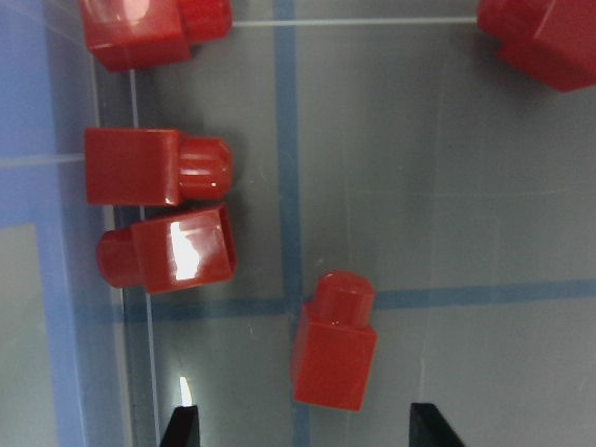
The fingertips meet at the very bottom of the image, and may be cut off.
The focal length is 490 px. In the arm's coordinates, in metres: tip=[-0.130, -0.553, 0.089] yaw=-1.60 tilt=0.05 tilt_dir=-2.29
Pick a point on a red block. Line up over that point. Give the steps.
Red block: pixel (334, 340)
Where the gripper would land: (289, 360)
Gap right in the picture: about 0.019 m
Gap up in the picture: about 0.013 m
Picture right, in the arm's axes = (cos(yaw), sin(yaw)) = (cos(-1.60), sin(-1.60)) = (-0.029, -1.000)
Picture up, in the arm's axes = (-sin(yaw), cos(yaw)) = (1.000, -0.029)
Move = gap right * picture right + gap up * picture up = 0.019 * (-0.029, -1.000) + 0.013 * (1.000, -0.029) = (0.012, -0.019) m
Target = tip + move = (-0.130, -0.553) + (0.012, -0.019) = (-0.118, -0.572) m
Distance to move = sqrt(0.012^2 + (-0.019)^2) = 0.022 m
Lined up already (within 0.02 m)? 0.022 >= 0.02, so no
